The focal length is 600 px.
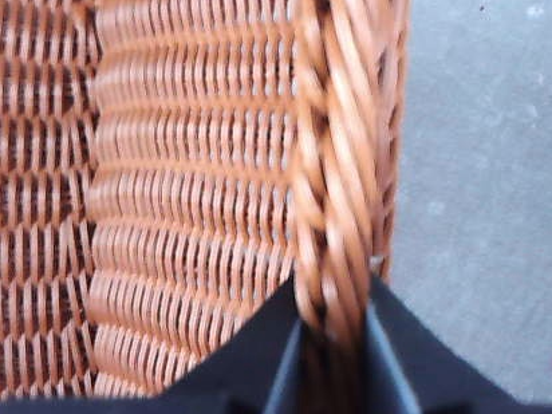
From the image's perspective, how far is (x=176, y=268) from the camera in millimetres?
227

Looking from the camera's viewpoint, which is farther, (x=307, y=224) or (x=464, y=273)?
(x=464, y=273)

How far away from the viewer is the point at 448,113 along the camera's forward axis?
43.3cm

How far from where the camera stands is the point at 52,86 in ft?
0.852

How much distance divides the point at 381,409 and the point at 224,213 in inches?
4.67

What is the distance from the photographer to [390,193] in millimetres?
146

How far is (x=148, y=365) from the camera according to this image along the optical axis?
23.6cm

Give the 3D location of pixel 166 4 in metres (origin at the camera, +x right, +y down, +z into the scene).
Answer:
(-0.042, -0.079, 0.238)

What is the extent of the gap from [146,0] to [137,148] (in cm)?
6.0

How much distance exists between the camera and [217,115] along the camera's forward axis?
217 millimetres

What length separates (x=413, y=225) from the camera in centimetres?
41.0

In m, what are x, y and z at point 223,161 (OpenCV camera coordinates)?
(-0.018, -0.016, 0.214)

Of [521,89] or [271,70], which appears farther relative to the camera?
[521,89]

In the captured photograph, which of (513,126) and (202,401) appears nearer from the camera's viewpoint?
(202,401)

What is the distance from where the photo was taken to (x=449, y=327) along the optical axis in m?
0.381

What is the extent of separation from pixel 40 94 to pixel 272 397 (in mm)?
208

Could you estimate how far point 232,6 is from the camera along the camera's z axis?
214 millimetres

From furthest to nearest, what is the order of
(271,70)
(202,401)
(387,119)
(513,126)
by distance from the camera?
(513,126)
(271,70)
(387,119)
(202,401)

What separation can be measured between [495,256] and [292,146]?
0.806 ft

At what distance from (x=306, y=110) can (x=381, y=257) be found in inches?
1.79

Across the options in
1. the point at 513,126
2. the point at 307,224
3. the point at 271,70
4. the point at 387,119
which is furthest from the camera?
the point at 513,126

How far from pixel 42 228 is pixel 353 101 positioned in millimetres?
185

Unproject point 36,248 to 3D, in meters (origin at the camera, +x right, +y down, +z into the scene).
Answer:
(-0.094, 0.016, 0.253)
